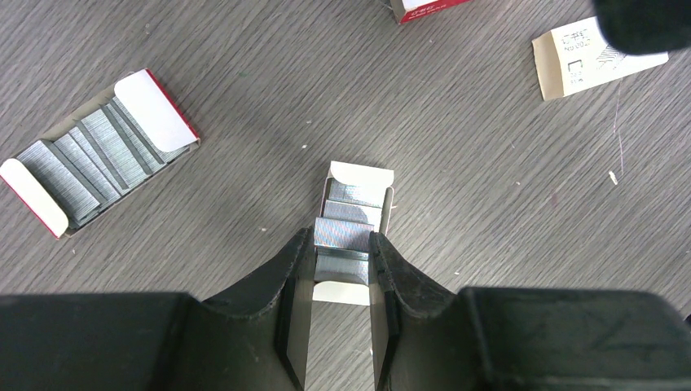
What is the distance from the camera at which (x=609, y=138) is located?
183 millimetres

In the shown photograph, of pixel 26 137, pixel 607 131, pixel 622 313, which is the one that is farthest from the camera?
pixel 607 131

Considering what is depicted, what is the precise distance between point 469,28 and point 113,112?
0.166 metres

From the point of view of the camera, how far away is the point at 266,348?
0.197ft

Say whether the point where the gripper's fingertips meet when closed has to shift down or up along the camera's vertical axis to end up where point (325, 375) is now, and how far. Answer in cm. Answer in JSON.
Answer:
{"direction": "down", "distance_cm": 7.5}

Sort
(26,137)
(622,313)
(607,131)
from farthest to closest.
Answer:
(607,131)
(26,137)
(622,313)

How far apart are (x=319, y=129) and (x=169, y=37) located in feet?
0.254

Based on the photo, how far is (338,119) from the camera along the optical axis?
167 mm

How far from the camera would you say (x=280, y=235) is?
0.563ft

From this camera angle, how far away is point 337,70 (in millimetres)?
164

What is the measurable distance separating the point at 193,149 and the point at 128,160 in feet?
0.092

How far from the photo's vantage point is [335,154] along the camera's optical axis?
0.169 m

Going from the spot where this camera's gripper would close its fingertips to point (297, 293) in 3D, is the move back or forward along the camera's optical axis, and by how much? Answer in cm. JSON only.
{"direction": "back", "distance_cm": 5.5}

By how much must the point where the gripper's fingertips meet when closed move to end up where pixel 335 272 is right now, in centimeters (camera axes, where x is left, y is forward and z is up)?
(0.2, 1.0, -1.6)

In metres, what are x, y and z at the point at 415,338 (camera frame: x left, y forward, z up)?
(-0.010, 0.049, -0.020)

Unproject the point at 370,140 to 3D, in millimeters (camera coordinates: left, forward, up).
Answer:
(-12, 170, 28)

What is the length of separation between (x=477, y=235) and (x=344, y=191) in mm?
76

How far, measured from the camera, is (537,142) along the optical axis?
17.9 cm

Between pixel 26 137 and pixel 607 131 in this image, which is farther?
pixel 607 131

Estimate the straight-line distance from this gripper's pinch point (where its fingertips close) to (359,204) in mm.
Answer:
21

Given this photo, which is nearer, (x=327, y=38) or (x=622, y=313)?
(x=622, y=313)

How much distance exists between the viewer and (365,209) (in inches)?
6.35

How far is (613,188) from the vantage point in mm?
187

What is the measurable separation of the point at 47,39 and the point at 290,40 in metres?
0.104

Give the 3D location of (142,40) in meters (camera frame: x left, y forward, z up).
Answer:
(0.090, 0.154, 0.070)

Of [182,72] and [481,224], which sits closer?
[182,72]

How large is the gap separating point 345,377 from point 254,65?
0.534 ft
